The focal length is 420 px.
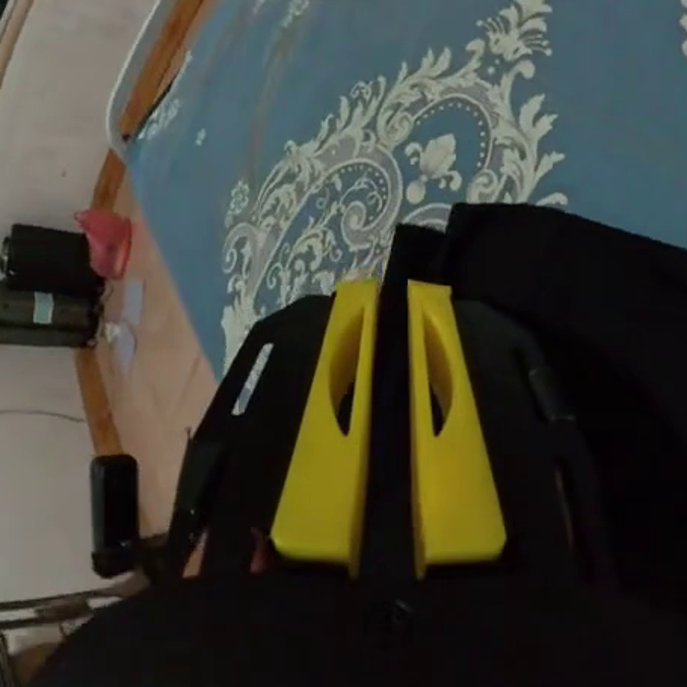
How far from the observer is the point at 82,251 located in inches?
97.93

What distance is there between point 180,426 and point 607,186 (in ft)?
6.07

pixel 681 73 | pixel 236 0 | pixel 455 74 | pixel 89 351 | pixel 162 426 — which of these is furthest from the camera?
pixel 89 351

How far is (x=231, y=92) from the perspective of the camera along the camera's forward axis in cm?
51.1

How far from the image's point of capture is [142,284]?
2.16 meters

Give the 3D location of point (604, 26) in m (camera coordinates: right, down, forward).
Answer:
(0.177, -0.217, 0.203)

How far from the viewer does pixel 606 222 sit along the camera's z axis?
0.716ft

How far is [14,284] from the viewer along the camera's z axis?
2.22m

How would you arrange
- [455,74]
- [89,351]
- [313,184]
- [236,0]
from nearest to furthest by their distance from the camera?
[455,74] < [313,184] < [236,0] < [89,351]

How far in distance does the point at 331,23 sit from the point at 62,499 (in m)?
2.38

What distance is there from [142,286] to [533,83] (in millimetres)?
2280

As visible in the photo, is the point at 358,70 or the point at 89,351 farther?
the point at 89,351

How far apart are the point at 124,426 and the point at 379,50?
7.946 ft

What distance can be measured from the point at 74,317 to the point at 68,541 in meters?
1.46

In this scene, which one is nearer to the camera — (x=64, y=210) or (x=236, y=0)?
(x=236, y=0)

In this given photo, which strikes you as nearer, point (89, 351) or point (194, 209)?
point (194, 209)

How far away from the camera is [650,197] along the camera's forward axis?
0.651 ft

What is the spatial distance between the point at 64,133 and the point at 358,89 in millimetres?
2722

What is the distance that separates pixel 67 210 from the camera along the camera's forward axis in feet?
8.15

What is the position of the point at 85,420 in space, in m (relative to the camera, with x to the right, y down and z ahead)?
(-1.557, 0.485, 2.306)

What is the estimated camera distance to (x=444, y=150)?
0.30 metres

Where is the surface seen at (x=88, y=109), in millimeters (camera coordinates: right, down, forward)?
(-1629, -1385, 2126)

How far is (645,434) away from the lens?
190 mm
